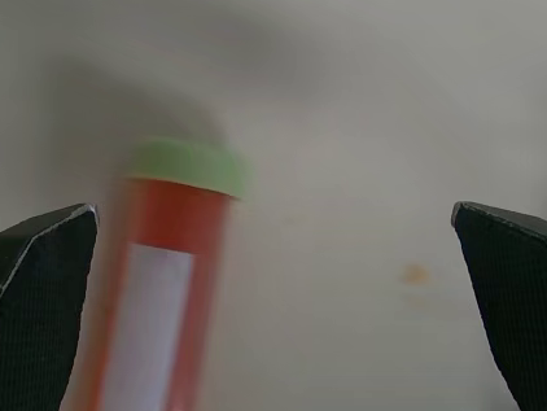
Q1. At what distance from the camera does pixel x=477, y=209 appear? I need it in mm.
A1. 96

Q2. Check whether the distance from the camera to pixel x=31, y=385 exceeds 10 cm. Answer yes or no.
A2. no

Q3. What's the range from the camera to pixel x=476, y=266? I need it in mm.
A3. 97

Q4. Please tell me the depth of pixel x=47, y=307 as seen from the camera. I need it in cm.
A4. 7.4

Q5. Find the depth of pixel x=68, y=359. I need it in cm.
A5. 8.2

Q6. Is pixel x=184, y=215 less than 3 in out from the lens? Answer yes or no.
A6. no

